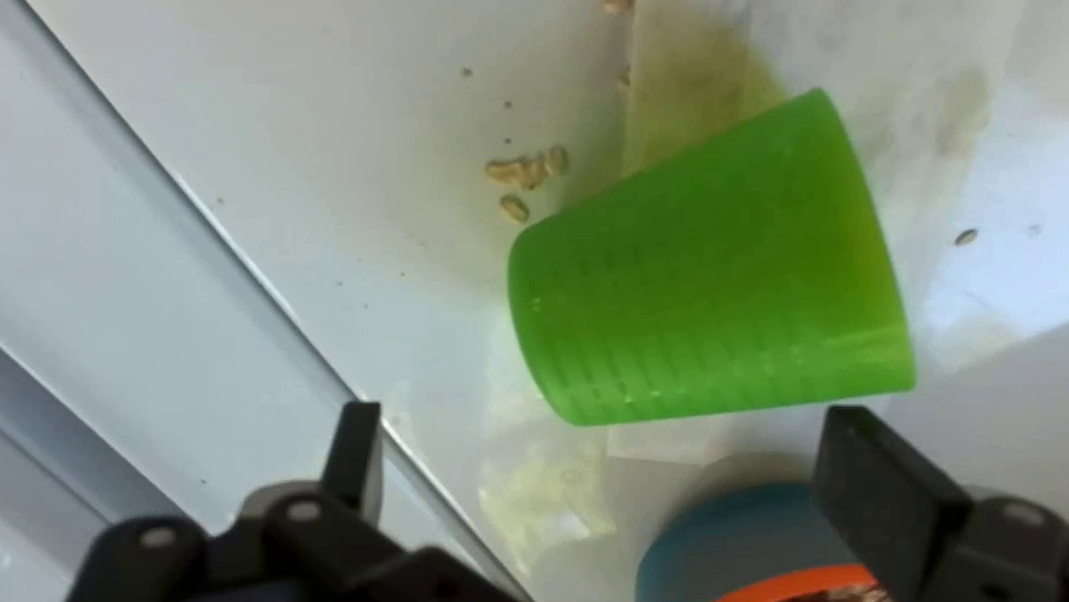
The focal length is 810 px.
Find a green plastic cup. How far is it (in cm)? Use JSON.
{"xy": [706, 295], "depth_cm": 18.1}
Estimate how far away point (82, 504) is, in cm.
35.7
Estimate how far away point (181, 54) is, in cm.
21.8
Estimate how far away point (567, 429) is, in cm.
28.7
